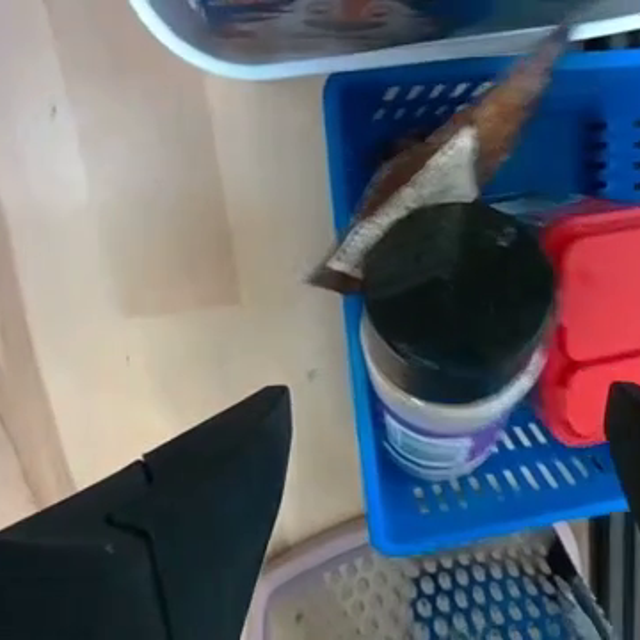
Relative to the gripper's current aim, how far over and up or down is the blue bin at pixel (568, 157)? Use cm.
5.1 right, 3.4 up
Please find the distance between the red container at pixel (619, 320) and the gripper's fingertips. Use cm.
6.9
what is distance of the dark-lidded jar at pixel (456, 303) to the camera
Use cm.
12.1
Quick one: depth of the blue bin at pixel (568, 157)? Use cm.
22.4
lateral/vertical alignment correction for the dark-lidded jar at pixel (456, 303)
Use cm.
0.1 left, 1.5 up
